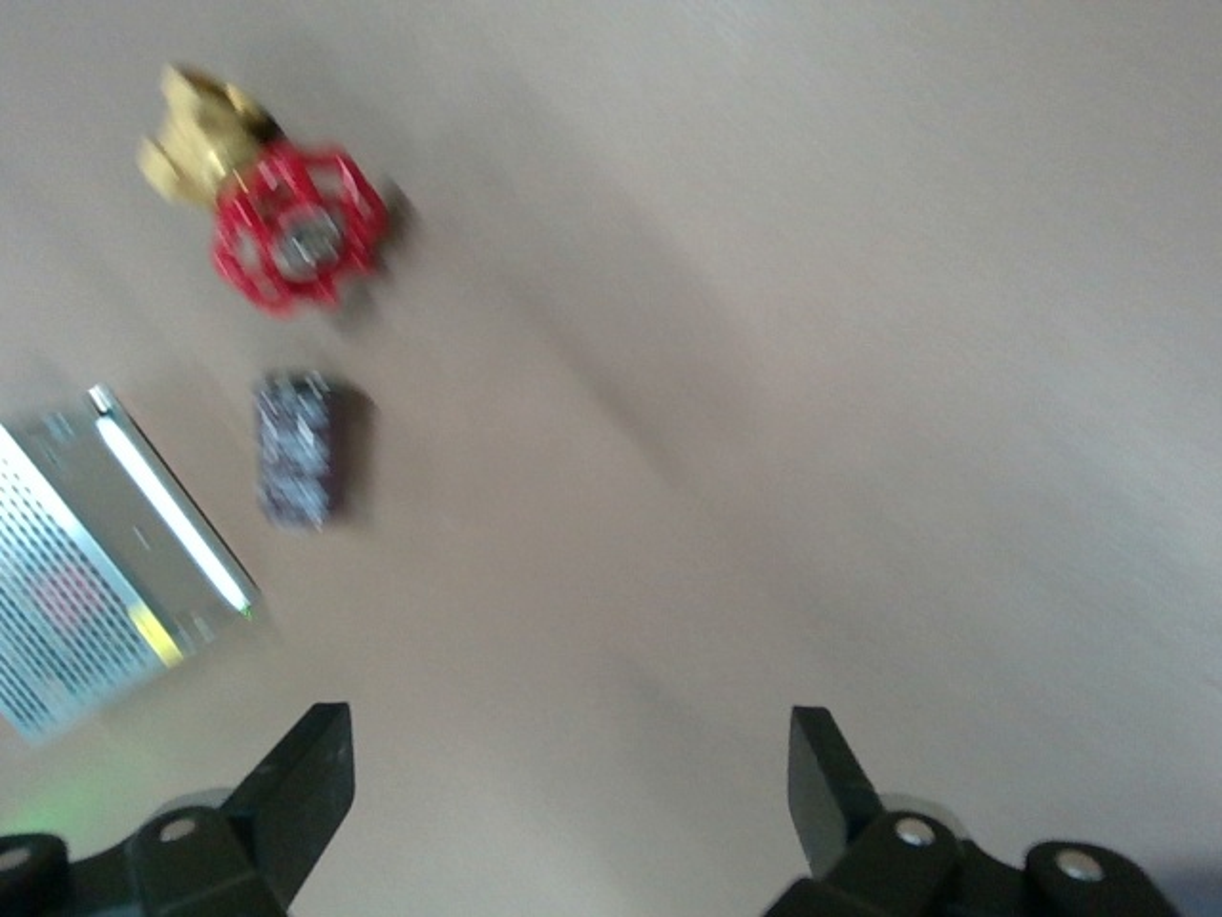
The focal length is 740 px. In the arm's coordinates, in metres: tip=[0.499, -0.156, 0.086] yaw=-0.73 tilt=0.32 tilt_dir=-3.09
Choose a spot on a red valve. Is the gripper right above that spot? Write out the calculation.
Red valve: pixel (298, 218)
Going straight down, the gripper lands at: (650, 565)
Offset right in the image ~ -0.091 m
Offset up in the image ~ 0.114 m
Image right, in the arm's axes = (cos(yaw), sin(yaw)) = (cos(-0.73), sin(-0.73)) = (0.745, -0.667)
Image up, in the arm's axes = (-sin(yaw), cos(yaw)) = (0.667, 0.745)
Move = offset right * image right + offset up * image up = -0.091 * (0.745, -0.667) + 0.114 * (0.667, 0.745) = (0.008, 0.146) m
Goal = tip + move = (0.499, -0.156) + (0.008, 0.146) = (0.507, -0.010) m
Length of the move = sqrt(0.008**2 + 0.146**2) = 0.146 m
Lined up (within 0.02 m)? 0.146 >= 0.02, so no
